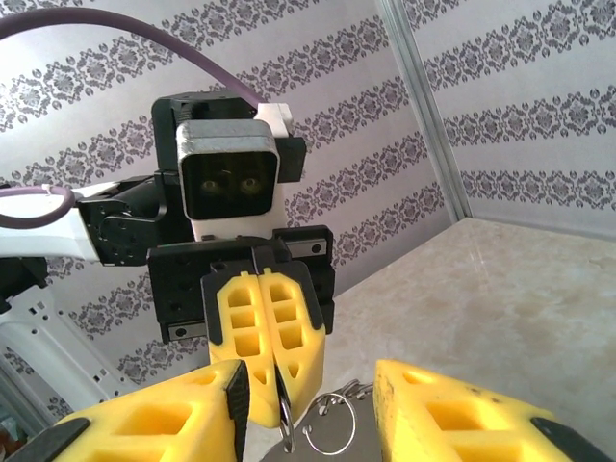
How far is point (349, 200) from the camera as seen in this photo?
87.5cm

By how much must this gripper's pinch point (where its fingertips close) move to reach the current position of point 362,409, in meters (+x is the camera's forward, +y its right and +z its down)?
(0.422, 0.073, 0.203)

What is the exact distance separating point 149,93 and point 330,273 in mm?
641

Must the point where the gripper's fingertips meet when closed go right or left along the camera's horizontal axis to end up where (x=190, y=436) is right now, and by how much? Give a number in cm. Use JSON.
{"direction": "left", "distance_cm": 2.0}

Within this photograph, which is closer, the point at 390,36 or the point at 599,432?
the point at 599,432

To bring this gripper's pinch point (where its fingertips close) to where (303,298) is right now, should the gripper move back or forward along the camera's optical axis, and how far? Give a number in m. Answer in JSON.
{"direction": "forward", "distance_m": 0.083}

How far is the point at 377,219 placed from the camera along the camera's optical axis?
35.68 inches

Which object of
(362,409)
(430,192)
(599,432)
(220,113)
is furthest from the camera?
(430,192)

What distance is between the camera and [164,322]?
206mm

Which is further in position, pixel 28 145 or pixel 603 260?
pixel 28 145

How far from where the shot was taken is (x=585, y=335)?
18.37 inches

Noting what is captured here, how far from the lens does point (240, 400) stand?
0.089m

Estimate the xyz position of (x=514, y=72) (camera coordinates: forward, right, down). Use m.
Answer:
(0.655, 0.361, -0.284)

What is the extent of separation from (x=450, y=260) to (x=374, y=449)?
1.432 ft

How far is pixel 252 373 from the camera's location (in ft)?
0.486

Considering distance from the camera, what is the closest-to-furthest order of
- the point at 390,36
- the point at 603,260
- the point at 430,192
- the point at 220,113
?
the point at 220,113, the point at 603,260, the point at 390,36, the point at 430,192

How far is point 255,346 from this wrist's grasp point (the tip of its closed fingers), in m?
0.073

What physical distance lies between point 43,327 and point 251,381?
38.6 cm

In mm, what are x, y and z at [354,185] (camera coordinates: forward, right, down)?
(873, 107, -114)

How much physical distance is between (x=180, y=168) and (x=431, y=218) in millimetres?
875

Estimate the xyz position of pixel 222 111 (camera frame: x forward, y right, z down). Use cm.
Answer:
(23.9, -5.4, -7.8)

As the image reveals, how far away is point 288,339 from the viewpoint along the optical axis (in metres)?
0.165

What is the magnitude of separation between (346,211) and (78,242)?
0.638 metres

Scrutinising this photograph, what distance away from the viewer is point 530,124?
67.6 cm

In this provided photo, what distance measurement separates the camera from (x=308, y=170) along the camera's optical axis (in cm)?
83.2

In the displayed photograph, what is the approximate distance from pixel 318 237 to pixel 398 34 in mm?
772
